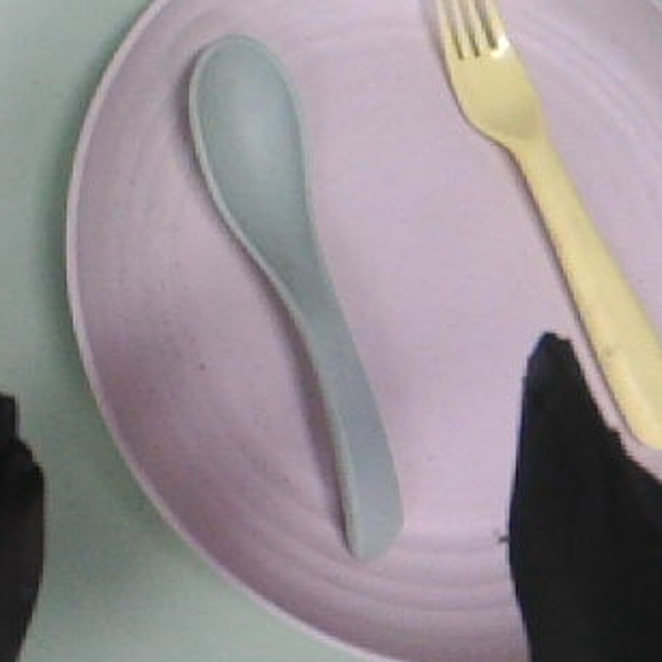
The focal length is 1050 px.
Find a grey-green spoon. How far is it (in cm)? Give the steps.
Pixel: (246, 112)
Opposite edges: (223, 40), (361, 557)
Span in pixels = sqrt((361 - 223)^2 + (557 - 40)^2) = 535 px
Real span: about 14.6 cm
Distance = focal length * real span / span in pixels = 1050 * 14.6 / 535 = 28.7 cm
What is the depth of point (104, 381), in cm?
25.4
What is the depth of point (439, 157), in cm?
32.8
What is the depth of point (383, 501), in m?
0.284
